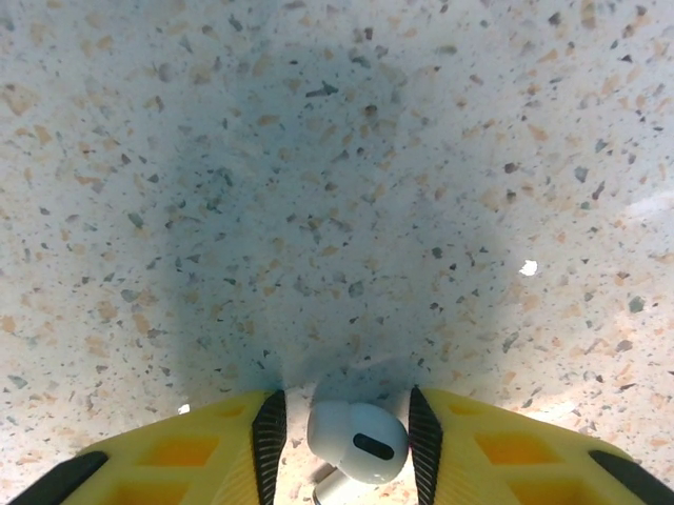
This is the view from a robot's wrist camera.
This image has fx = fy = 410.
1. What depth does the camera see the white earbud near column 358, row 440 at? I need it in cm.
~8.4 centimeters
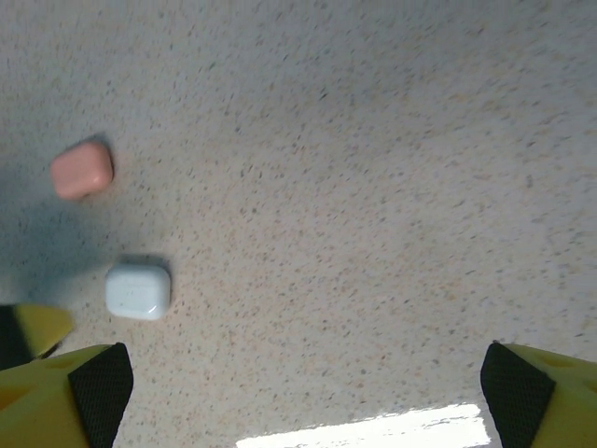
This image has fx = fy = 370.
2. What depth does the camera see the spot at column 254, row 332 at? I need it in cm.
~28.6 centimeters
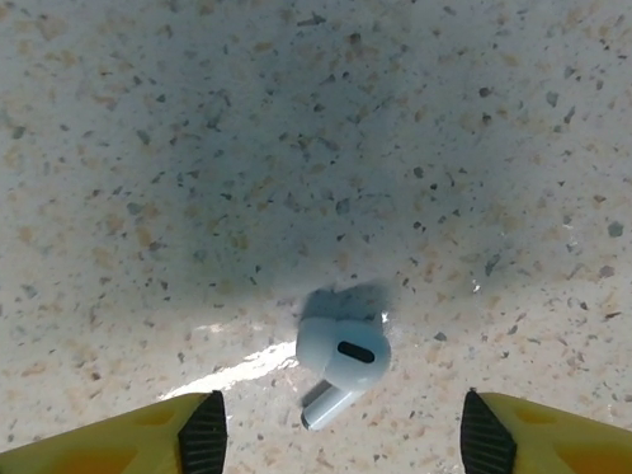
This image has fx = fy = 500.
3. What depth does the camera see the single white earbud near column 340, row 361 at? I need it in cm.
~11.1 centimeters
